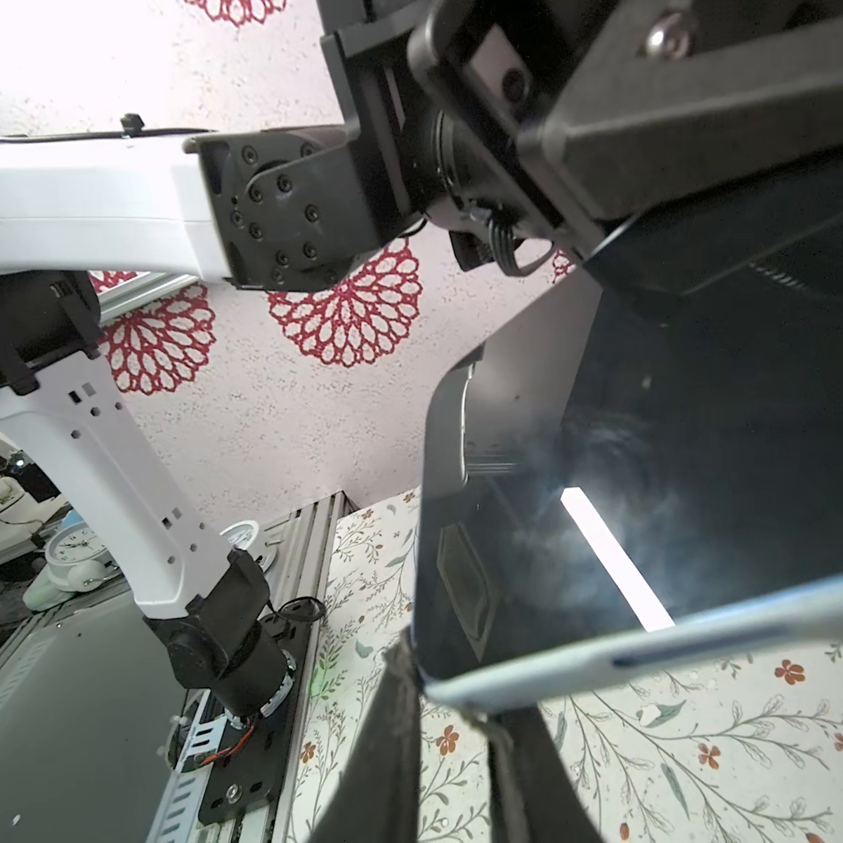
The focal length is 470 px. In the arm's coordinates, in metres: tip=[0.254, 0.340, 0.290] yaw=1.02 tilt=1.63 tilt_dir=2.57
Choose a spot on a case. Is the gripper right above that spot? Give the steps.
Case: pixel (737, 606)
Spot straight below the gripper: (460, 681)
Gap right in the picture ≈ 0.044 m
Gap up in the picture ≈ -0.027 m (measured in the arm's xy plane; from this camera angle, the point appears above the landing spot)
Picture right, in the arm's axes = (cos(yaw), sin(yaw)) = (cos(1.02), sin(1.02)) = (0.523, 0.852)
Picture up, in the arm's axes = (-sin(yaw), cos(yaw)) = (-0.852, 0.523)
Move = gap right · picture right + gap up · picture up = 0.044 · (0.523, 0.852) + (-0.027) · (-0.852, 0.523) = (0.046, 0.023) m
Goal = tip + move = (0.254, 0.340) + (0.046, 0.023) = (0.300, 0.363) m
Length of the move = √(0.046² + 0.023²) = 0.051 m
Lined up (within 0.02 m)? 0.051 ≥ 0.02, so no
